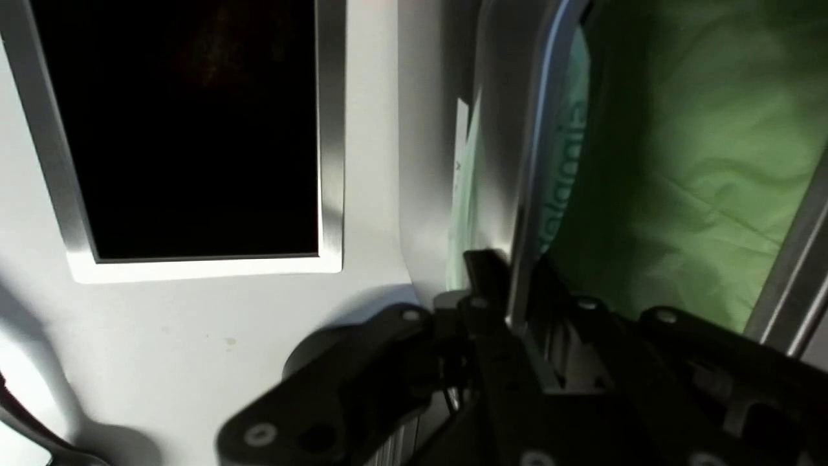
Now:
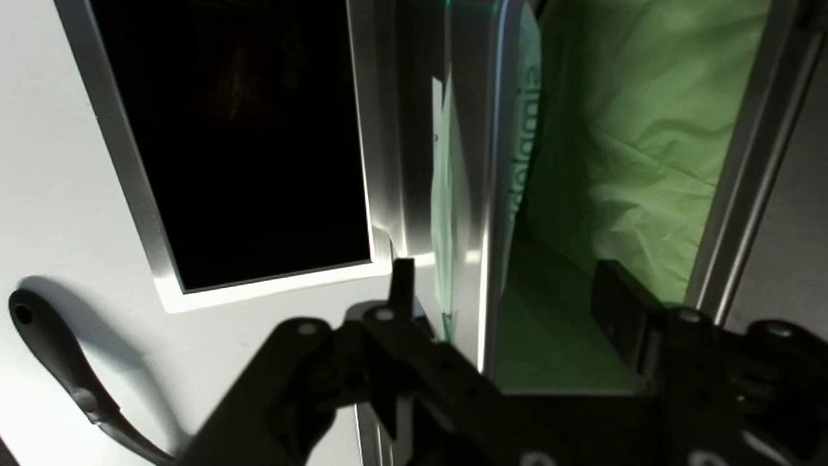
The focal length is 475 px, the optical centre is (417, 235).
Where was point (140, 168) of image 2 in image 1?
[53, 112]
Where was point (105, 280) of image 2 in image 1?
[4, 236]
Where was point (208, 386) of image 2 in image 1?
[119, 370]
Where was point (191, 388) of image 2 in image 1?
[99, 371]
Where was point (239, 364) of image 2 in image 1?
[157, 351]
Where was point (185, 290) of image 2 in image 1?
[99, 260]
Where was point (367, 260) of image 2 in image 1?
[314, 254]
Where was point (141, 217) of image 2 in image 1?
[51, 169]
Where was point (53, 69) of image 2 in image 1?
out of view
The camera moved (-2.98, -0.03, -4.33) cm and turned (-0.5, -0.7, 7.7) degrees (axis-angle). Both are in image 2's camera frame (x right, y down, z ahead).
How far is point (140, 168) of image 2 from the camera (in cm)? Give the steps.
Same point in image 1: (53, 112)
Lens distortion: small
Without the rotation = (53, 112) rotated by (0.5, 0.7, -7.7) degrees = (48, 158)
Shift in x = 48 - 140 = -92 px
Pixels from centre = 48 - 417 = -369 px
Depth = (focal length * move right - pixels from centre * move ahead) / shift = (475 * (-2.98) - (-369) * (-4.33)) / (-92) = (-1415.5 - 1597.77) / (-92) = -3013.27 / (-92) = 32.8 cm
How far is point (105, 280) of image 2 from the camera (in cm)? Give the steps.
Same point in image 1: (4, 236)
Lens distortion: small
Without the rotation = (4, 236) rotated by (0.5, 0.7, -7.7) degrees = (18, 286)
Shift in x = 18 - 105 = -87 px
Pixels from centre = 18 - 417 = -399 px
Depth = (focal length * move right - pixels from centre * move ahead) / shift = (475 * (-2.98) - (-399) * (-4.33)) / (-87) = (-1415.5 - 1727.67) / (-87) = -3143.17 / (-87) = 36.1 cm
